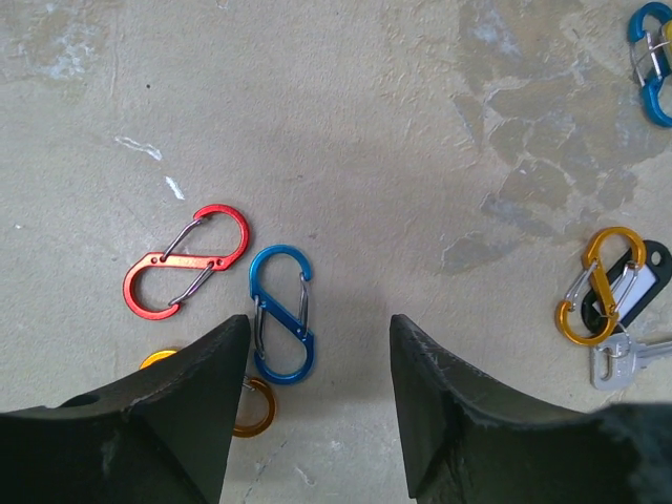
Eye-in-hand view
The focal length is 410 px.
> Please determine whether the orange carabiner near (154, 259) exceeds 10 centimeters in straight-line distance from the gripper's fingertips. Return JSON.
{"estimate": false}
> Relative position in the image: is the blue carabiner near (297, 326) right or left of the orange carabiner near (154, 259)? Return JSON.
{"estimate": "right"}
